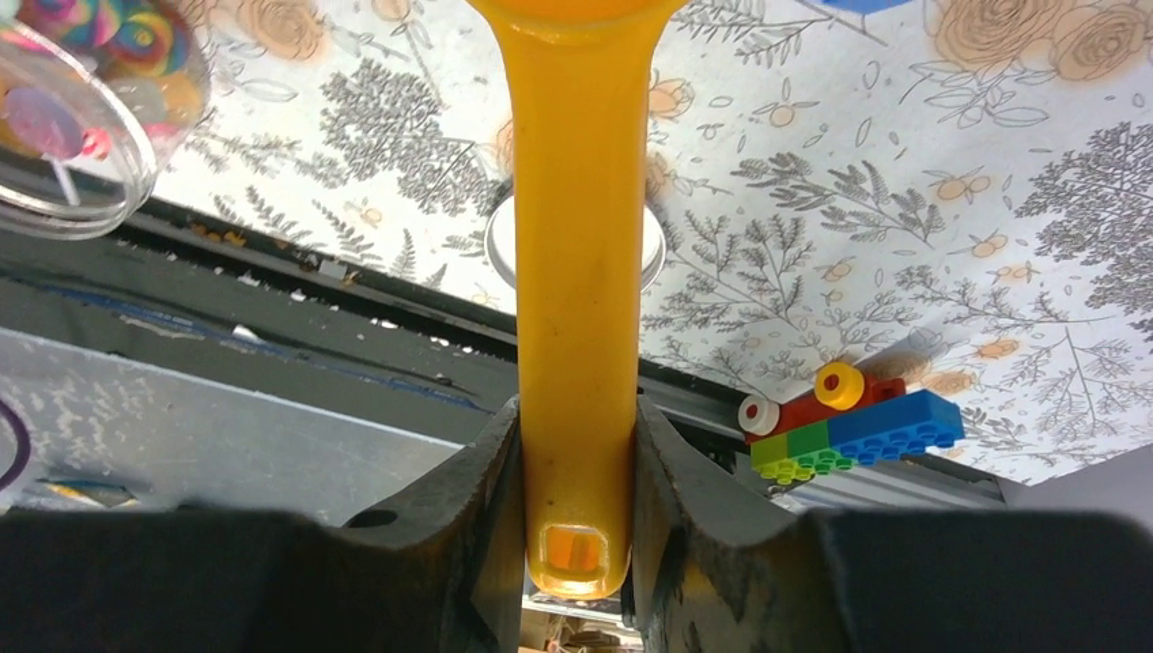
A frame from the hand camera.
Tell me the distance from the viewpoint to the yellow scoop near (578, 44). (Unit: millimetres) 87
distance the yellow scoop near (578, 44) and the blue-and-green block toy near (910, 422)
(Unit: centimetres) 30.4
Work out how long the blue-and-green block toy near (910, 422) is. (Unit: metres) 0.131
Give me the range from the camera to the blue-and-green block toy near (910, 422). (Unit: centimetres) 31.6
